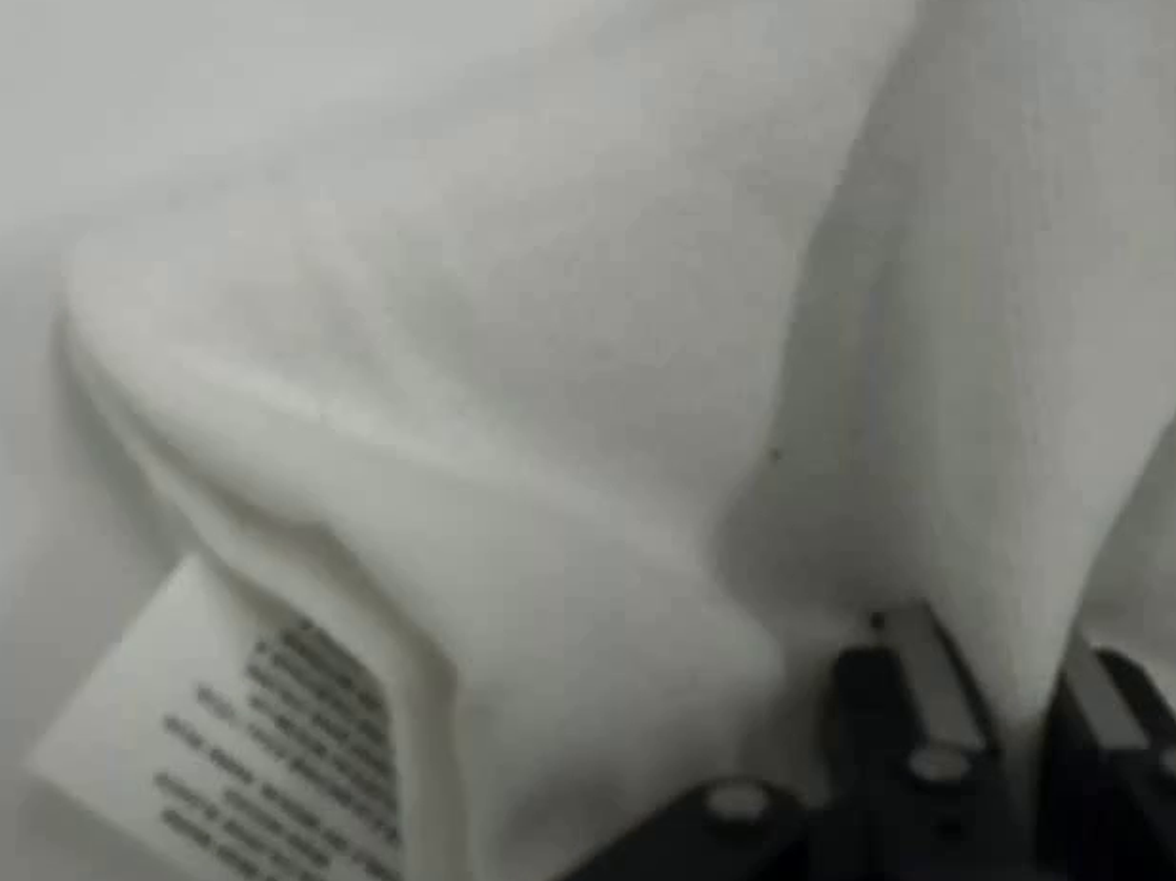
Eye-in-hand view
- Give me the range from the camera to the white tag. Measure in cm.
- 16.4cm, roughly.
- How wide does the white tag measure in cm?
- roughly 4.0cm
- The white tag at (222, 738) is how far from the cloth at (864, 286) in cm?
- approx 9.1cm
